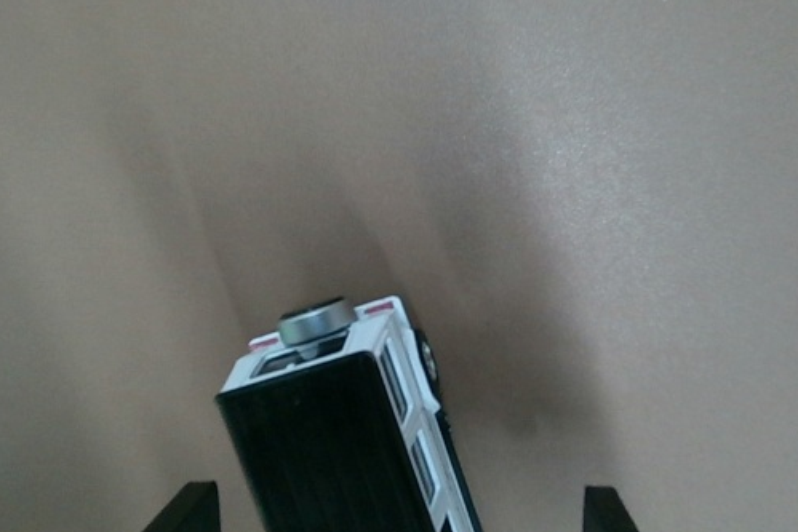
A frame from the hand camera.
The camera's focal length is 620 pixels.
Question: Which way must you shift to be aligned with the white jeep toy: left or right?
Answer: Left

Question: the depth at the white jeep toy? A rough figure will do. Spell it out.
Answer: Fourteen centimetres

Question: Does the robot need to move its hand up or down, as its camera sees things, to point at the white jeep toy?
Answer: Up

